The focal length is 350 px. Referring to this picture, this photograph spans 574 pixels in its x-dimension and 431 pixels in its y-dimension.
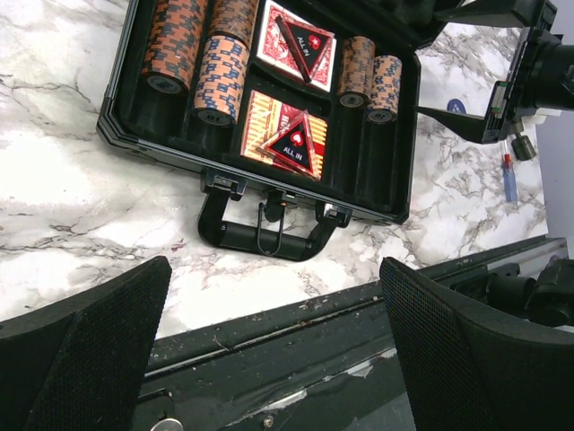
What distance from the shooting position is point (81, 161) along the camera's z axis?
0.274 meters

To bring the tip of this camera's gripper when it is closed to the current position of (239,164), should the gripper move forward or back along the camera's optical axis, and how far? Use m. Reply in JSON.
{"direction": "forward", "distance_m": 0.154}

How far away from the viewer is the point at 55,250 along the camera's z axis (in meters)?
0.262

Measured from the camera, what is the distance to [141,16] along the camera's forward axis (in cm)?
26.5

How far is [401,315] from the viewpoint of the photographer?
0.124 m

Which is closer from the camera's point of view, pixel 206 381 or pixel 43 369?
pixel 43 369

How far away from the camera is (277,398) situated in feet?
1.160

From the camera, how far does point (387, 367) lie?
43.7 cm

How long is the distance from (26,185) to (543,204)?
839 mm

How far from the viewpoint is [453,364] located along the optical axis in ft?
0.280

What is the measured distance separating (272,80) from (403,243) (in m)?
0.269

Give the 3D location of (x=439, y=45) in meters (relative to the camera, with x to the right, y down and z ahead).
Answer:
(0.233, -0.272, 0.544)

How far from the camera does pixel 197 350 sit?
31.7 centimetres

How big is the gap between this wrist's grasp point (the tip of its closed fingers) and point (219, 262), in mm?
192

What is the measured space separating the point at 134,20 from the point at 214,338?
0.272 metres

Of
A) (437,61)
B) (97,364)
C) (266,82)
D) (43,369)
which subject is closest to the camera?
(43,369)

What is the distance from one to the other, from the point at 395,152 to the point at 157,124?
0.873 ft

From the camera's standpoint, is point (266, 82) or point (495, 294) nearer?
point (266, 82)

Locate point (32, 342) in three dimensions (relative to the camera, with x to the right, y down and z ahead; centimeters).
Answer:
(-5.2, 2.5, 7.1)

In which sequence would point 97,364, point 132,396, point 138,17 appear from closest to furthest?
point 97,364
point 132,396
point 138,17

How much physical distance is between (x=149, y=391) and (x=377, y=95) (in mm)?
377

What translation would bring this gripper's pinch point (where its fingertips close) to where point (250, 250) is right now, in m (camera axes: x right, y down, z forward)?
(-0.030, 0.011, 0.185)

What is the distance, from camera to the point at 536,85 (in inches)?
12.88

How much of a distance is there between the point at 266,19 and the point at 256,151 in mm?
136

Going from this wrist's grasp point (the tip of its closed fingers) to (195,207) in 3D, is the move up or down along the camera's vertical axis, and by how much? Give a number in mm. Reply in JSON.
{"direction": "up", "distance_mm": 30}

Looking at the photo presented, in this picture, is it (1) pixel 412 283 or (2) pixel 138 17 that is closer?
(1) pixel 412 283

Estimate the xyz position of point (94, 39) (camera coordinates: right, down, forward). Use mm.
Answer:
(-160, -148, 284)
